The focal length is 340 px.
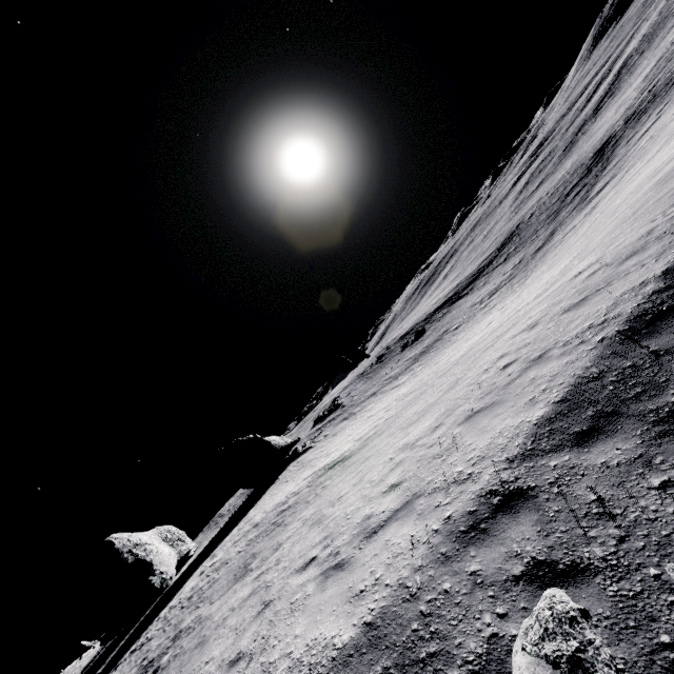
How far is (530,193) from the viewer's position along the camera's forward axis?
5828 centimetres

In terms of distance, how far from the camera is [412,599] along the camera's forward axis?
409 cm

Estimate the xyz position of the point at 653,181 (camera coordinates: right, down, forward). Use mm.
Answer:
(13565, -6658, 14445)

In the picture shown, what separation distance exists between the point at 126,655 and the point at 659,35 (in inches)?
3307

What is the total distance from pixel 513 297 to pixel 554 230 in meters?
13.7

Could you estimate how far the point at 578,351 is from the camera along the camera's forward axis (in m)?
6.27

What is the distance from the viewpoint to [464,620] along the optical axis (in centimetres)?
352

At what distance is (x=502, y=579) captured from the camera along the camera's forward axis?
363 centimetres

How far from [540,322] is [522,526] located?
7047 millimetres

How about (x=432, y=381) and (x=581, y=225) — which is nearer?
(x=432, y=381)

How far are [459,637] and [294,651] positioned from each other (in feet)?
8.99

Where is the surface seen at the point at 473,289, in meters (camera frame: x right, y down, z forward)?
(17.65, -6.20, 43.62)

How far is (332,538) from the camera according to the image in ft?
24.6

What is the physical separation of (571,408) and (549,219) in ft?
130

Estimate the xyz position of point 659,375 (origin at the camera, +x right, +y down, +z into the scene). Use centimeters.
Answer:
(447, 53, 466)

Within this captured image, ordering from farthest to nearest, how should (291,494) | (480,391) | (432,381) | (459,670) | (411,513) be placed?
(291,494) > (432,381) > (480,391) > (411,513) > (459,670)

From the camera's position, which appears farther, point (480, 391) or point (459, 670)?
point (480, 391)

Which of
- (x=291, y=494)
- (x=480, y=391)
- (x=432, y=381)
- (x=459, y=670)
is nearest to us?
(x=459, y=670)

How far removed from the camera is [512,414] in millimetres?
6082

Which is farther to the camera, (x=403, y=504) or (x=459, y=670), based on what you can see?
(x=403, y=504)

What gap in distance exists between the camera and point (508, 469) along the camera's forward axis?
16.0 feet

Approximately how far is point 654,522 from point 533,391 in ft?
10.5

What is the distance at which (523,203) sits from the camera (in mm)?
56188
